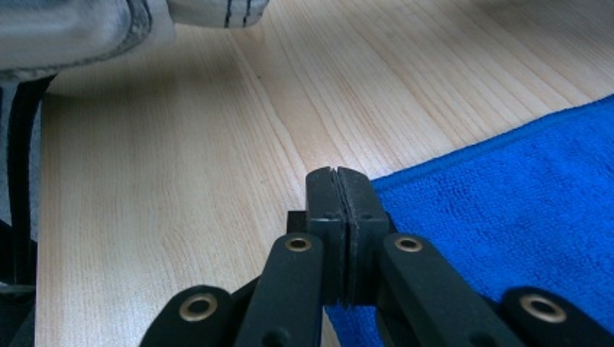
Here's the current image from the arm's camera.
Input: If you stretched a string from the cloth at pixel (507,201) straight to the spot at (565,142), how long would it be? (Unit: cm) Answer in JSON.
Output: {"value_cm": 4.4}
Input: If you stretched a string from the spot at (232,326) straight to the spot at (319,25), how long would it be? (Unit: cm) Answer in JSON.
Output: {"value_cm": 18.2}
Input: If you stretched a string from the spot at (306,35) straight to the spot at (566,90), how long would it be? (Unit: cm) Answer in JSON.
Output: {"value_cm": 14.0}
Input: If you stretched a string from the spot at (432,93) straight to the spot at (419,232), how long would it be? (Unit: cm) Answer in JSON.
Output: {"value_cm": 7.6}
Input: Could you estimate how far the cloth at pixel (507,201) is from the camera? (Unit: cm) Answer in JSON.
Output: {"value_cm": 12.9}
